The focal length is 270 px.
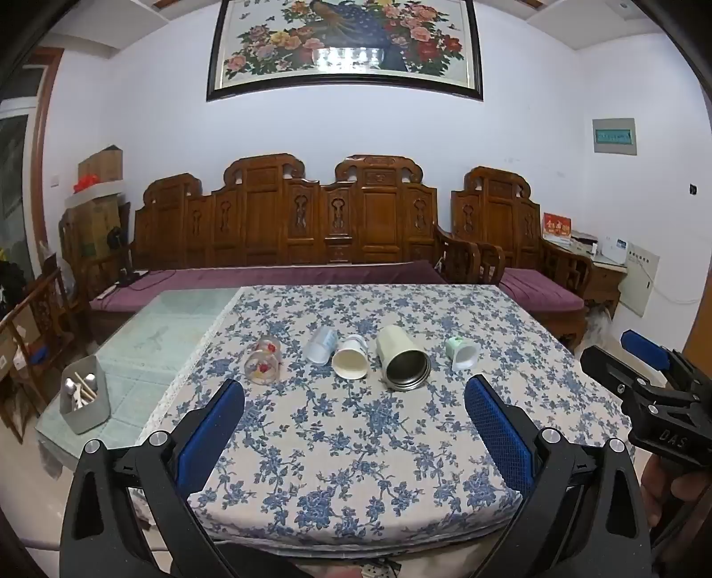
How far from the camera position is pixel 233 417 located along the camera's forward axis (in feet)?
0.304

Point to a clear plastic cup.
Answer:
[321, 345]

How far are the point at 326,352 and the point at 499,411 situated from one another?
500 millimetres

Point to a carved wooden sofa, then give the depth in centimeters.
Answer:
(289, 231), 156.2 centimeters

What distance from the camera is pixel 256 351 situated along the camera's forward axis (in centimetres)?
50.7

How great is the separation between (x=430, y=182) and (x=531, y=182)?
775mm

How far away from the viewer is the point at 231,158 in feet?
4.736

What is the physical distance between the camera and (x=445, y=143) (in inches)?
56.97

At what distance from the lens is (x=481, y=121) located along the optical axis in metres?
1.372

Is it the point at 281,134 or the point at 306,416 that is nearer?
the point at 306,416

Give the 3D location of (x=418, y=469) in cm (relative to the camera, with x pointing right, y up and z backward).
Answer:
(9.2, -24.7, -34.3)

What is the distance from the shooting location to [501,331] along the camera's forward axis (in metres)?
0.690

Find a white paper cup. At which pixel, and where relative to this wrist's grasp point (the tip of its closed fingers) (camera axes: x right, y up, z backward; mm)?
[349,358], offset (-11, -74, -392)

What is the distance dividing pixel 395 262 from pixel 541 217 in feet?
3.798

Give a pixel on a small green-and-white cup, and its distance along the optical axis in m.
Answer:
(463,354), 0.550 m

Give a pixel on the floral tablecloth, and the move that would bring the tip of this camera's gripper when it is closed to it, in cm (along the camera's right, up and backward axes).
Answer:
[356,445], offset (0.1, -18.7, -25.3)

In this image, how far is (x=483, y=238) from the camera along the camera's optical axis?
1.596m

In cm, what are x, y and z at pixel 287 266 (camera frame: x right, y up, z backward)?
(-41.0, 21.7, -159.3)

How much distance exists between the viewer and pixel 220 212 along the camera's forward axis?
1.518 meters

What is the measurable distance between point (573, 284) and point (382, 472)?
1585 mm

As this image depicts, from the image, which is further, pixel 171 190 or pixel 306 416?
pixel 171 190

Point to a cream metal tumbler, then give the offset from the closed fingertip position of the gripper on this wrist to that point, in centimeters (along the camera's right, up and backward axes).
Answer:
(403, 358), offset (9.2, -7.3, -38.3)
